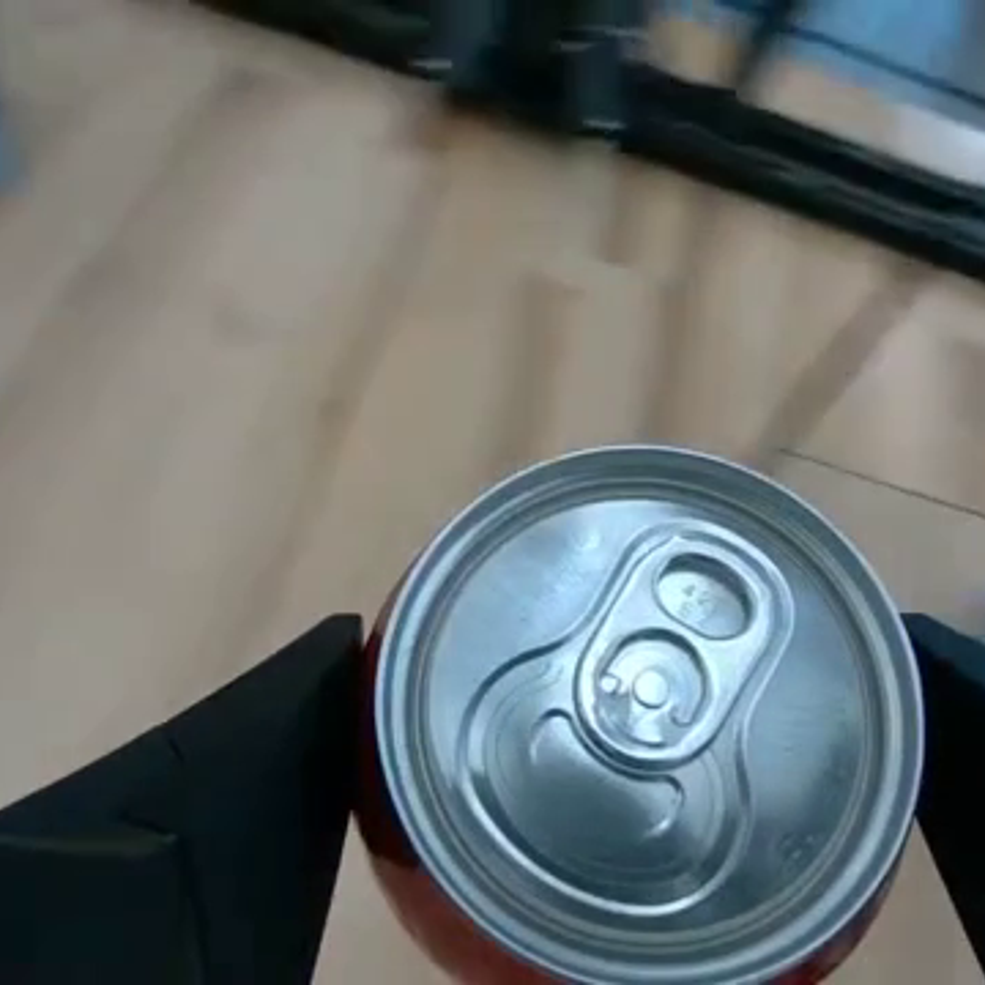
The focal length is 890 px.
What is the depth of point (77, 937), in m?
0.050
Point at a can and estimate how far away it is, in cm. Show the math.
Location: (644, 753)
Endpoints: (371, 711), (921, 718)
Span in pixels = √((921 - 371)² + (718 - 711)²) = 550 px
Actual span ≈ 5.5 cm
Distance from the camera = focal length · actual span / span in pixels = 890 · 5.5 / 550 = 8.9 cm
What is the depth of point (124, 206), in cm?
43.2
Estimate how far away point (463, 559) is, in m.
0.096
